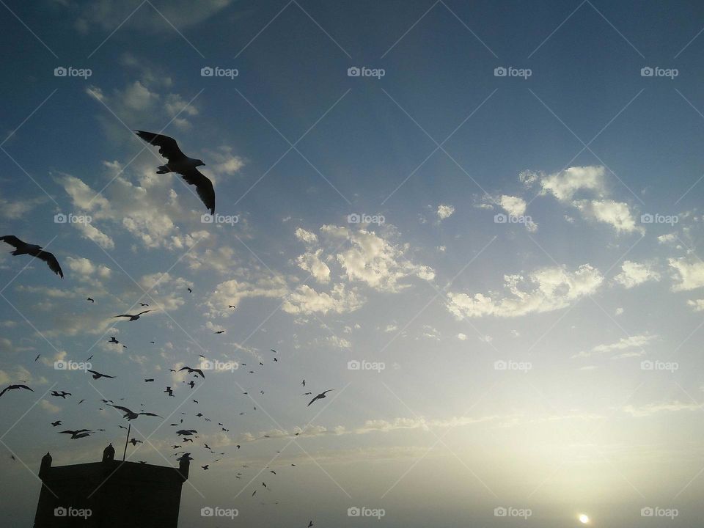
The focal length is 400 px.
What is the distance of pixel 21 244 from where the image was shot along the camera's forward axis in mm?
14586

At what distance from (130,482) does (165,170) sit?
31.3 m

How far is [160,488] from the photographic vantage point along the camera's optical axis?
34.6m

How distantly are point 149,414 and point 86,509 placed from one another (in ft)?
61.0

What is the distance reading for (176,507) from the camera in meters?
35.7

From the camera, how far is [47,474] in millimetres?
34562

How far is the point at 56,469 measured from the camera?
33969 mm

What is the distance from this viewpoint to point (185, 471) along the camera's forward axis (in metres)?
38.0

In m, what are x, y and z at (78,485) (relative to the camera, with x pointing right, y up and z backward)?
(-21.76, -17.67, -31.66)

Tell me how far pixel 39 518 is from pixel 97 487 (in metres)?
7.45

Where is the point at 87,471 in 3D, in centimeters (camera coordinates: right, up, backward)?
(-2118, -1665, -3183)

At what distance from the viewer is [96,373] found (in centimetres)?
1812

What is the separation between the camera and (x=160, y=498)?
34344 millimetres

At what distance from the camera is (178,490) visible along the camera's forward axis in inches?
1438

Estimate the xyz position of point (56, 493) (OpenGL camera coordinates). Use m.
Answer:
(-24.51, -19.04, -32.91)
